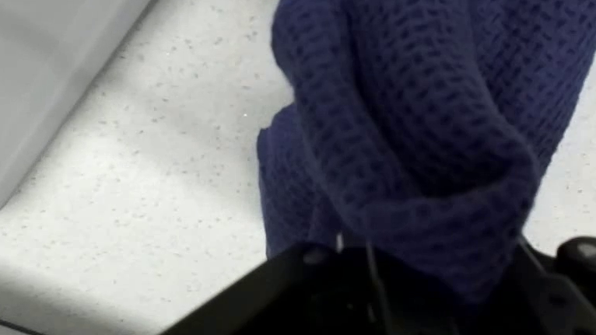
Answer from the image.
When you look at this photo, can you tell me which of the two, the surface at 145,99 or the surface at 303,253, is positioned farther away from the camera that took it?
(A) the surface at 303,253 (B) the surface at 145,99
(B) the surface at 145,99
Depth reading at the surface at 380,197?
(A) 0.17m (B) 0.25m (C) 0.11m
(C) 0.11m
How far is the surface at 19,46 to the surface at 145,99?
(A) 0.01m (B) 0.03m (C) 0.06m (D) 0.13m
(C) 0.06m
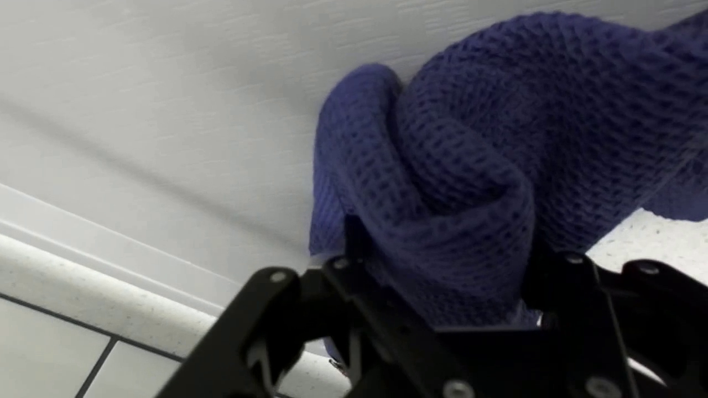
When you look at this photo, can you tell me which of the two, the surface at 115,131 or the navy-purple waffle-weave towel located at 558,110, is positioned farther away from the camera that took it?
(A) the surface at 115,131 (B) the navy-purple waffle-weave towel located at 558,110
(A) the surface at 115,131
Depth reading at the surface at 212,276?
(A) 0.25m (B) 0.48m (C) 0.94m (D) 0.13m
(A) 0.25m
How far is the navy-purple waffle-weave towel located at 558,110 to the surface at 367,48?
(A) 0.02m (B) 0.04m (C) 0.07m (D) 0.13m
(C) 0.07m
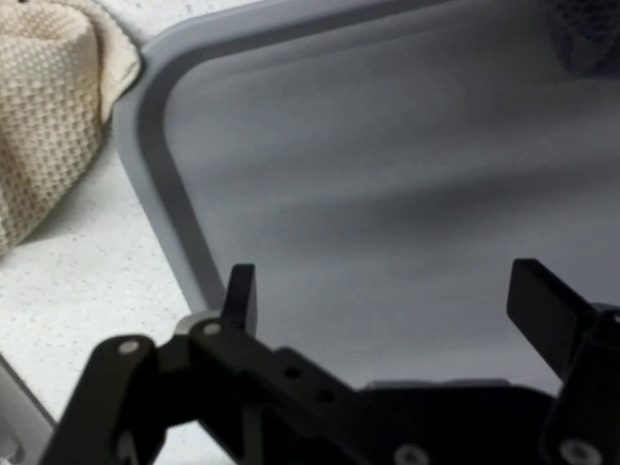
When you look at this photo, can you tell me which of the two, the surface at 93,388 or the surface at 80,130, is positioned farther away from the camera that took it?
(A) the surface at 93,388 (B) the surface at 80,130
(B) the surface at 80,130
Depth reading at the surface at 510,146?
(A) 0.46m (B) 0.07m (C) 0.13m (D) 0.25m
(D) 0.25m
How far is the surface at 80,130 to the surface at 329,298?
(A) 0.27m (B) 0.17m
(B) 0.17m
